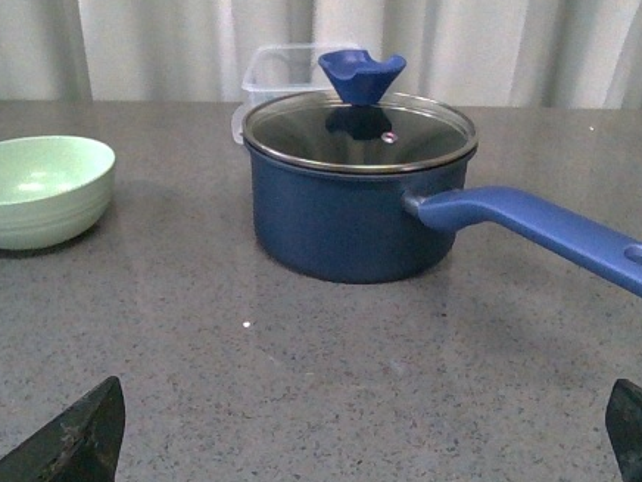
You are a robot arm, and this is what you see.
**Question:** checking depth order, pixel column 567, row 40 or pixel column 227, row 167 nearer the camera?
**Answer:** pixel column 227, row 167

**Question:** Say how far pixel column 108, row 12 is from pixel column 227, row 167. Use inches. Digits only.
**Answer:** 12.5

**Question:** How far does the camera sit from pixel column 505, row 99 (inches)? Digits only.
**Answer:** 31.3

**Question:** What distance is there between pixel column 530, row 476 and pixel column 452, row 355 (inches)? Digits only.
**Answer:** 3.5

**Question:** how far away is pixel column 242, row 379 from the camera in this shot
Use inches. Digits only.
**Answer:** 12.9

